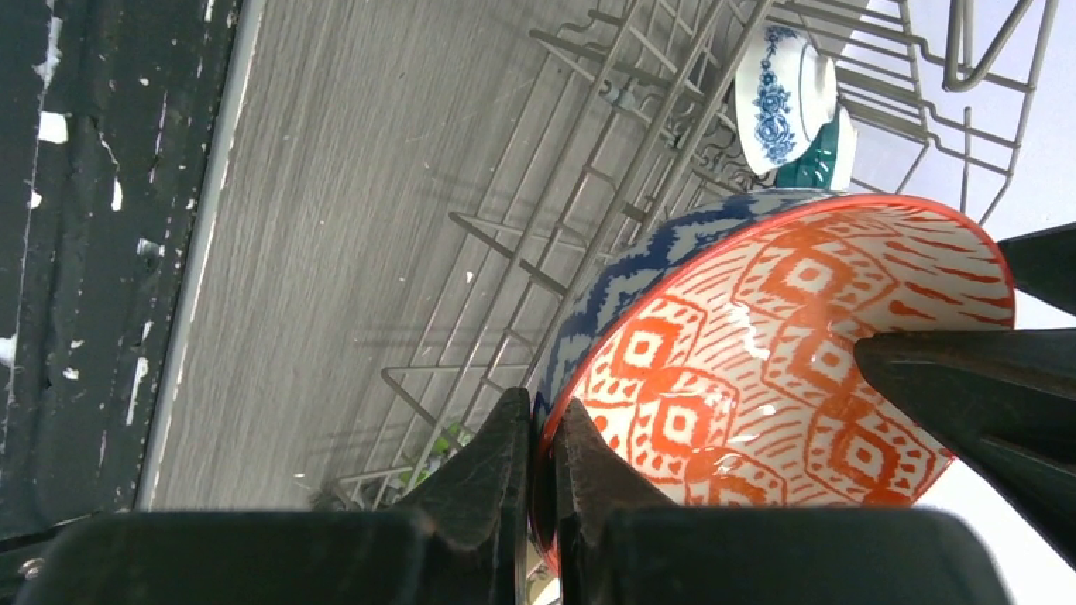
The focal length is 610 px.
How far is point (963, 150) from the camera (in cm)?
71.3
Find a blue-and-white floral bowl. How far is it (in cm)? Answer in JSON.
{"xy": [787, 93], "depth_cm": 44.7}
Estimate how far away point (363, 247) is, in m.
0.365
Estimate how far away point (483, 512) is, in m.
0.074
